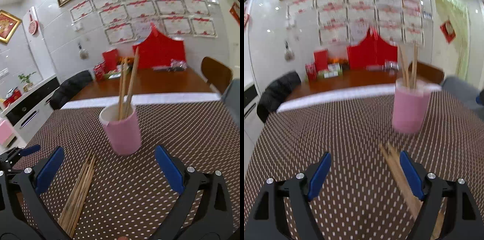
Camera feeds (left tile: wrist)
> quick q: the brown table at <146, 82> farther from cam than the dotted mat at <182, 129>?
yes
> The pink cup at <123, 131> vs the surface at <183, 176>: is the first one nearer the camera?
no
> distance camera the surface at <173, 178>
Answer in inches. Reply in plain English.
The z-distance from the camera to the surface at <173, 178> is 3.0 inches.
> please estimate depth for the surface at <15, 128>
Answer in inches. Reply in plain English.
Measured from the camera, the surface at <15, 128> is 30.9 inches away.
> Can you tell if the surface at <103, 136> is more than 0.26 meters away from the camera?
yes
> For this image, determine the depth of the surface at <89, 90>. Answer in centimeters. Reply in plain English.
The surface at <89, 90> lies at roughly 72.2 centimeters from the camera.
